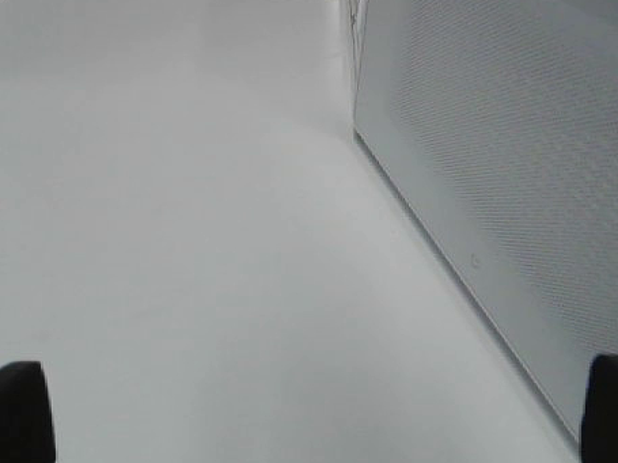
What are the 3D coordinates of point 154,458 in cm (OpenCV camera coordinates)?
(-8.2, 12.1, 36.1)

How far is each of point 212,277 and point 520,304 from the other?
0.642ft

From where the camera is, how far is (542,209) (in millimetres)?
351

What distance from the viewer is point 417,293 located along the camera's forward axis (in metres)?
0.443

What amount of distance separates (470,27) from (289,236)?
186 mm

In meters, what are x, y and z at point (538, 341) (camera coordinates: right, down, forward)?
(0.133, 0.064, 0.387)

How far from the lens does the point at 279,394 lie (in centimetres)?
38.9

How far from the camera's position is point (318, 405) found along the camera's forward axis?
1.265ft

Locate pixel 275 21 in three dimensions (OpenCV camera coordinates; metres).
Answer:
(-0.033, -0.204, 0.654)

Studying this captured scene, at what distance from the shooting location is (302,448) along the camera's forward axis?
368 millimetres

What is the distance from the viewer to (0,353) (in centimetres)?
39.9

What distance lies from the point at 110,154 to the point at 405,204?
0.750 feet

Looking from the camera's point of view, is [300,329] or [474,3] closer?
[474,3]

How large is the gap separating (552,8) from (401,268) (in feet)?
0.668

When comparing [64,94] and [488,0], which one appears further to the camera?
[64,94]

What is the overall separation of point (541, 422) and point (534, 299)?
0.072 m

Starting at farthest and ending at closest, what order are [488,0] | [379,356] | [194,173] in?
1. [194,173]
2. [379,356]
3. [488,0]

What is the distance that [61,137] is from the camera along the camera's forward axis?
0.529m

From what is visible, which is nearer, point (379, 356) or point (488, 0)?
point (488, 0)

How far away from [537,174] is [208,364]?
216 millimetres

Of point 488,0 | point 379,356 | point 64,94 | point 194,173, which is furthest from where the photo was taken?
point 64,94

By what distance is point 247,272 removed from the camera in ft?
1.471

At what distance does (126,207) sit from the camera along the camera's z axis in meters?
0.483
